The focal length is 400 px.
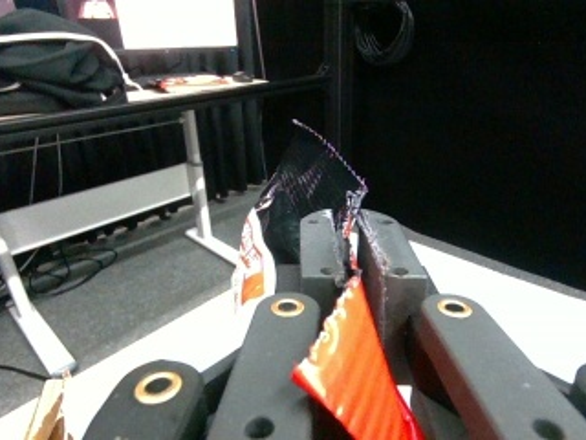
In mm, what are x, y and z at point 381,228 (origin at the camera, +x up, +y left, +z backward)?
(-2, -23, -103)

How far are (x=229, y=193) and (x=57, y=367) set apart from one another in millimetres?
1337

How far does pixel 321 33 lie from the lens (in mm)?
1349

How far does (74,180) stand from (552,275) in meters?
1.781

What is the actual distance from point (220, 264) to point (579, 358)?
4.934 ft

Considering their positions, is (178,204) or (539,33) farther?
(178,204)

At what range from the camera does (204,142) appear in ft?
6.918

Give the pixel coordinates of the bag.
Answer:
(348, 365)

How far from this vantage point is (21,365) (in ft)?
4.079

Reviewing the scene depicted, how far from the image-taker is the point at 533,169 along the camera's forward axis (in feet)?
3.653

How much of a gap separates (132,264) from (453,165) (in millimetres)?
1353

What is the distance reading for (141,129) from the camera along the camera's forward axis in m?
1.748

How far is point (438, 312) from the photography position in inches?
2.66

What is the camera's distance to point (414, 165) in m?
1.392

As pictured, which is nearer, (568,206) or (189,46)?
(568,206)

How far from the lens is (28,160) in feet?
4.979

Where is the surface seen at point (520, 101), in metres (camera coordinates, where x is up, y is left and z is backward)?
(0.331, -0.640, -1.079)

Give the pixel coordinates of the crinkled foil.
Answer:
(312,180)

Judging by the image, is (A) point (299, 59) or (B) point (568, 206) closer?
(B) point (568, 206)
